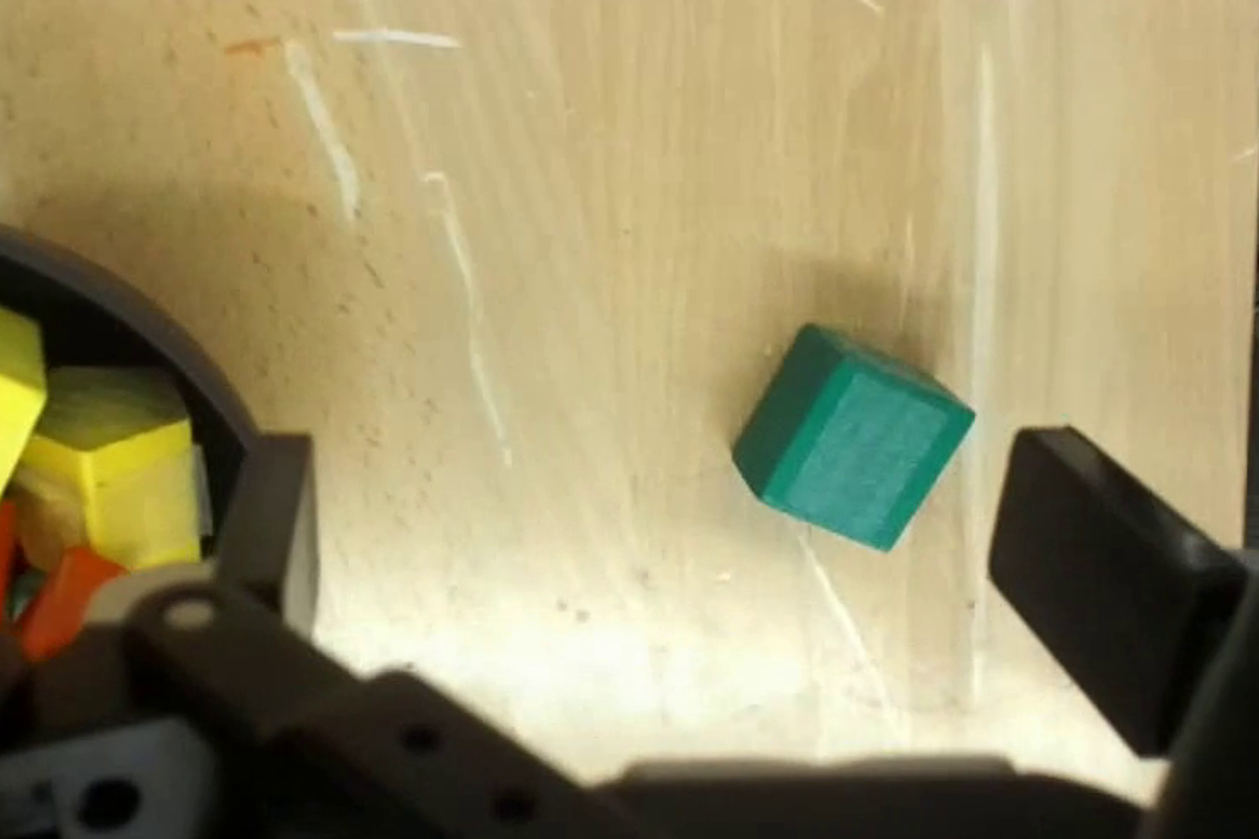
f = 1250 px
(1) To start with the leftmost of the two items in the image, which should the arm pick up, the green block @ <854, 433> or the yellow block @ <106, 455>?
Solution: The yellow block.
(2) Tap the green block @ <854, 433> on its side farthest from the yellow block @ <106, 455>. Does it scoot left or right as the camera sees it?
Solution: Left.
